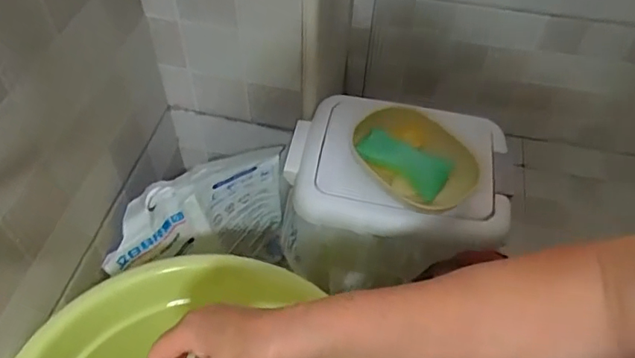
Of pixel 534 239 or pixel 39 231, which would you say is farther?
pixel 534 239

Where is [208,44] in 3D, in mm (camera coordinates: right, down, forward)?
(-134, -166, 646)

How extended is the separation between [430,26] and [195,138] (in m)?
0.52

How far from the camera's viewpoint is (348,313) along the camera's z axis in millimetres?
347

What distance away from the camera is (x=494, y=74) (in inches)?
43.65

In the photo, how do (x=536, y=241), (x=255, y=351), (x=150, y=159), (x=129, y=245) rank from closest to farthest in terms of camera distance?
(x=255, y=351)
(x=129, y=245)
(x=150, y=159)
(x=536, y=241)

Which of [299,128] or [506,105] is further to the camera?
[506,105]

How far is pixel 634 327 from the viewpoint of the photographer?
313 millimetres

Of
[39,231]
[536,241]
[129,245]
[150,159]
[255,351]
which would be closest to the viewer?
[255,351]

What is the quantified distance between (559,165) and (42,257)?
1.01m

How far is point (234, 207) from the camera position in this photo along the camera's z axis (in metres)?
0.77

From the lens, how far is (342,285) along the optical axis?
72.5 cm

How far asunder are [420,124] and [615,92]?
641 mm

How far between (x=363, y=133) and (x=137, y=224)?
0.978ft

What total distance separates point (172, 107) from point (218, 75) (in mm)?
106

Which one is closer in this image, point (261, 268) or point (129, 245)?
point (261, 268)

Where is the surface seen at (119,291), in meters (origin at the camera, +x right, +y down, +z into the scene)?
(-0.203, 0.116, 0.539)

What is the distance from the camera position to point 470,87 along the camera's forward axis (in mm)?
1150

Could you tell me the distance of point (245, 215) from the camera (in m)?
0.80

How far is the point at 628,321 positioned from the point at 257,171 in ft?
1.69

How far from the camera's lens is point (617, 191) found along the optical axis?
1.09 metres

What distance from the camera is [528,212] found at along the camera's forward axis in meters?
1.08

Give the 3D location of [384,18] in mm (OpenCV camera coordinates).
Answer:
(130, -310, 1013)
